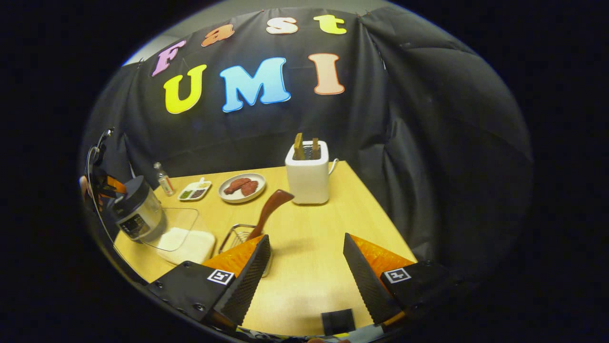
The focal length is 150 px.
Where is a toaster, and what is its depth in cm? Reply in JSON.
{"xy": [308, 178], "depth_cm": 43.0}
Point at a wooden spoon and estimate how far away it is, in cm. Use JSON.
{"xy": [269, 209], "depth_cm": 25.0}
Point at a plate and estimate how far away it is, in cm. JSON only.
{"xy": [242, 187], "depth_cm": 57.8}
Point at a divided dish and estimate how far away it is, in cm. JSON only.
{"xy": [194, 191], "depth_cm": 56.3}
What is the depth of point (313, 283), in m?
0.228
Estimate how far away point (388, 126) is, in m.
0.751
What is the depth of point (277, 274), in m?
0.253
